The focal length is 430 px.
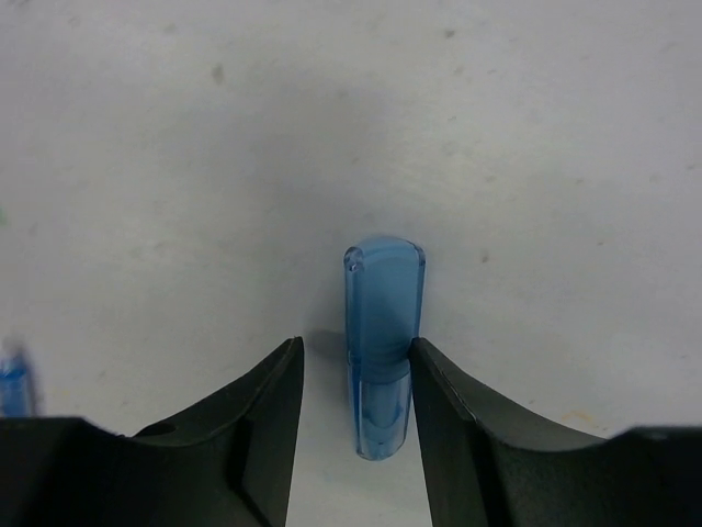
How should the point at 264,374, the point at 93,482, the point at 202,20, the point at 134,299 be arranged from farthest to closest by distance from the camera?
the point at 134,299 > the point at 202,20 > the point at 264,374 > the point at 93,482

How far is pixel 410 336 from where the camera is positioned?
151 millimetres

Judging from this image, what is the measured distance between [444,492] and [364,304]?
0.219ft

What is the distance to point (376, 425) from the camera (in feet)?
0.52

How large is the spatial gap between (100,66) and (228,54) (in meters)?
0.04

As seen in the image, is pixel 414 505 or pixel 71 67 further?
pixel 414 505

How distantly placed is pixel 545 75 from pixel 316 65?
0.07 m

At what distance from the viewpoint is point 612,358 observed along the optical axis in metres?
0.17

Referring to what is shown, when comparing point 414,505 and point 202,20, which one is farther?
point 414,505

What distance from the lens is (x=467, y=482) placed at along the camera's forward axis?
2.65 inches

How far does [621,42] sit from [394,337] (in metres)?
0.12

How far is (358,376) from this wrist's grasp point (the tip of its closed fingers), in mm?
19

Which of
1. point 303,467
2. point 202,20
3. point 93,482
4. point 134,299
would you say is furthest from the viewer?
point 303,467

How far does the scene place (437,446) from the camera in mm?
94

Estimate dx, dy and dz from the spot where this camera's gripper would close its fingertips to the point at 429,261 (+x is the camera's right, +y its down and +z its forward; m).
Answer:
(0.026, -0.021, 0.003)

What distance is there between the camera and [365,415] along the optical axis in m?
0.16

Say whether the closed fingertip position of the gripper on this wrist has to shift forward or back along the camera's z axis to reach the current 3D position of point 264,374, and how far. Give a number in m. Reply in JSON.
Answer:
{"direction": "back", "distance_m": 0.047}

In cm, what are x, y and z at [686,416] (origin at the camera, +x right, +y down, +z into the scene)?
(13.6, 6.1, 17.7)

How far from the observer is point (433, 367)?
0.359 ft

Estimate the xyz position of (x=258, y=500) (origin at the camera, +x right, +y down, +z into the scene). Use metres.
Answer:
(-0.018, 0.040, 0.075)

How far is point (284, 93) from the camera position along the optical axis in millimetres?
134

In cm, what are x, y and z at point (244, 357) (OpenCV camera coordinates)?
(-4.3, 3.2, 16.0)

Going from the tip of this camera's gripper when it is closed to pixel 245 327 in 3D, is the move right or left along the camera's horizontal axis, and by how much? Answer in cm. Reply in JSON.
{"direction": "left", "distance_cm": 4.0}

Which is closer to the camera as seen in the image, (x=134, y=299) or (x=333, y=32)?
(x=333, y=32)

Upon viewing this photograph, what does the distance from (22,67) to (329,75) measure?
9.3 centimetres

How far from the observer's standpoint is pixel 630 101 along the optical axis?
0.459ft

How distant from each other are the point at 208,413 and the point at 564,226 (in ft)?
0.43
